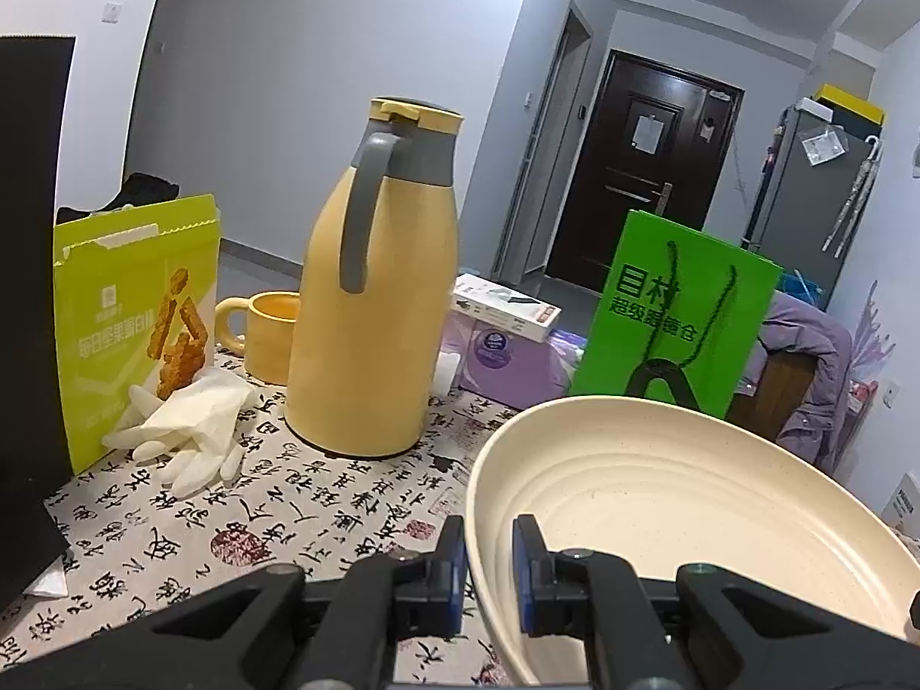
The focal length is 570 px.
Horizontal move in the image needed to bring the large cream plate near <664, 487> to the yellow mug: left.
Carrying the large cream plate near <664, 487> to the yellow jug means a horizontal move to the left in the frame.
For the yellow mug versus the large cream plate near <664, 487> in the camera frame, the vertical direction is up.
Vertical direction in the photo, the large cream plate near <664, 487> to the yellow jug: up.
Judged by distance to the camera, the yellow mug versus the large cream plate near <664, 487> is farther.
